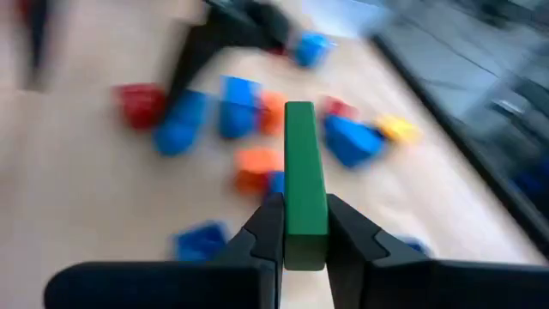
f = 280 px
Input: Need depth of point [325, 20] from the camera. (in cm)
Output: 47.4 cm
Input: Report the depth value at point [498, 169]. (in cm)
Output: 37.3 cm
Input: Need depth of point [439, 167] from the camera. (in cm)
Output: 36.0 cm
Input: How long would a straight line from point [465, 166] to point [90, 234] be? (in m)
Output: 0.438 m
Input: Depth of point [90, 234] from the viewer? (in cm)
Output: 17.4 cm
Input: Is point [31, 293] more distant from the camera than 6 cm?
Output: Yes
